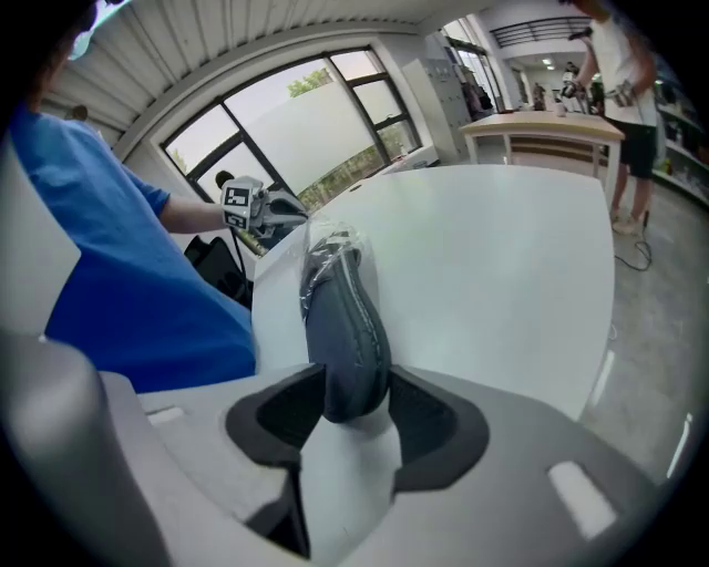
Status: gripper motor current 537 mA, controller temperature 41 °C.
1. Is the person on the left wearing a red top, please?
No, the person on the left is wearing a blue top.
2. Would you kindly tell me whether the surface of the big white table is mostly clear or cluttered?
Mostly clear
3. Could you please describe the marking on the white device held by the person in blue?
It has black-and-white square markers, like printed codes.
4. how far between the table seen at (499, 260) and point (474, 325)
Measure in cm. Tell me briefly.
Around 8.0 centimetres.
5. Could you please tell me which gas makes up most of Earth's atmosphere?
Nitrogen
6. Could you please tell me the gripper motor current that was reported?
The reported gripper motor current is 537 mA.
